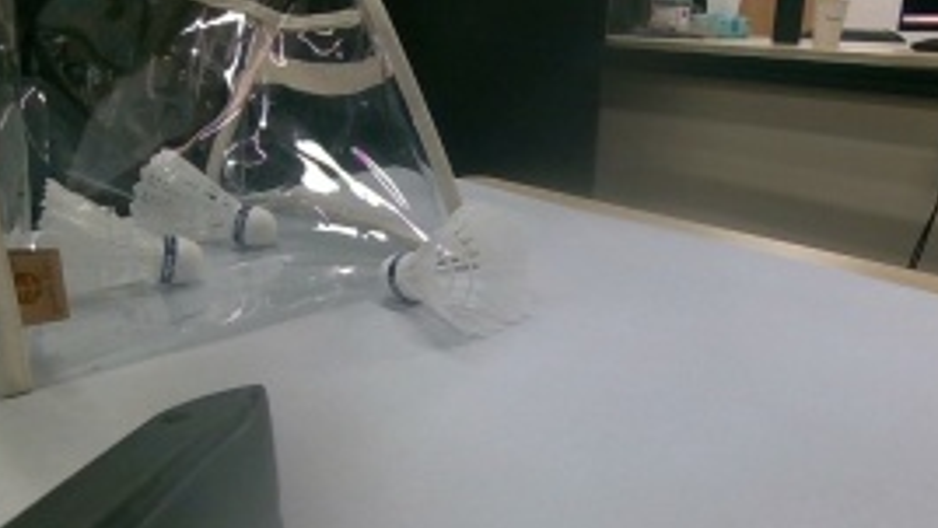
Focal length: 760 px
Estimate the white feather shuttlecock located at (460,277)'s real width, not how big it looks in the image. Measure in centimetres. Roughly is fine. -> 6 centimeters.
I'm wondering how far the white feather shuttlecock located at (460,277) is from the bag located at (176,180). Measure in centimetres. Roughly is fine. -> 15 centimeters.
